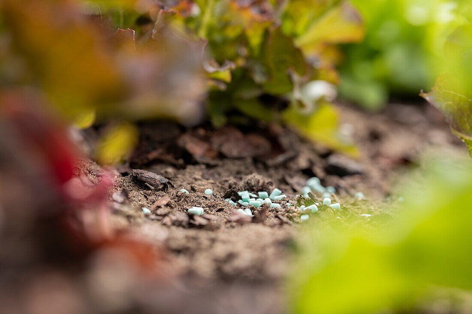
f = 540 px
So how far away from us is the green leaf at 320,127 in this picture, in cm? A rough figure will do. 27
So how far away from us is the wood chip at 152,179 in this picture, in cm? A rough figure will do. 20
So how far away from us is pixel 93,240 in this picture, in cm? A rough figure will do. 14
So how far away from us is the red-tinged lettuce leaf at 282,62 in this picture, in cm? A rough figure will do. 24
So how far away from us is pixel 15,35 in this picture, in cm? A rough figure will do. 15
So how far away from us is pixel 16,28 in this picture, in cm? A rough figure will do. 14
